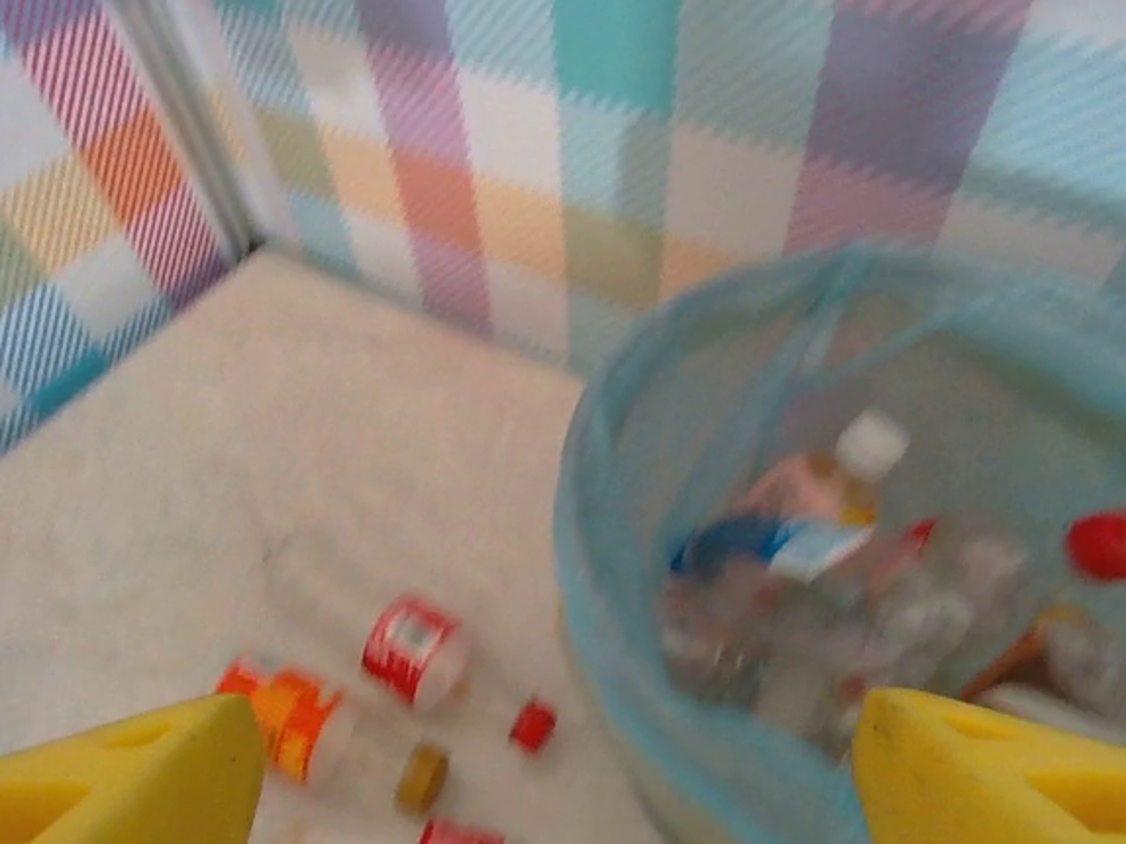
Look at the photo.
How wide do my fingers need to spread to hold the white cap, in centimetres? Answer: ~3.6 cm
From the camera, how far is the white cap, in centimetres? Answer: ~39.5 cm
